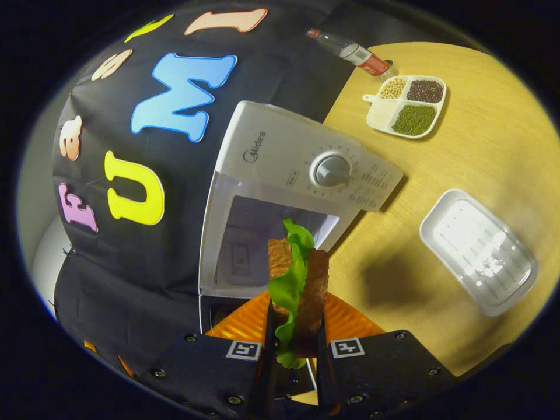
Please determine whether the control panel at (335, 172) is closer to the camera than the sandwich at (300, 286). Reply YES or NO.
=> NO.
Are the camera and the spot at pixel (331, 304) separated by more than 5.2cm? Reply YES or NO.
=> YES.
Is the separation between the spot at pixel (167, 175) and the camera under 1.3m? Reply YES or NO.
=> YES.
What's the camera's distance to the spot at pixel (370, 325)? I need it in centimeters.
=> 7.1cm.
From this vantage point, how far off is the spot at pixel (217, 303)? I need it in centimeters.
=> 34.6cm.
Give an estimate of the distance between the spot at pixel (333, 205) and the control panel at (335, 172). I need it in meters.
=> 0.088m.
